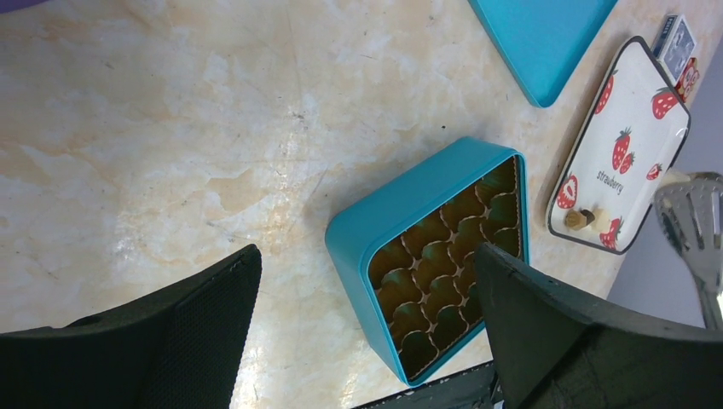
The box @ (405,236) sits 6 inches from the gripper's fingertips.
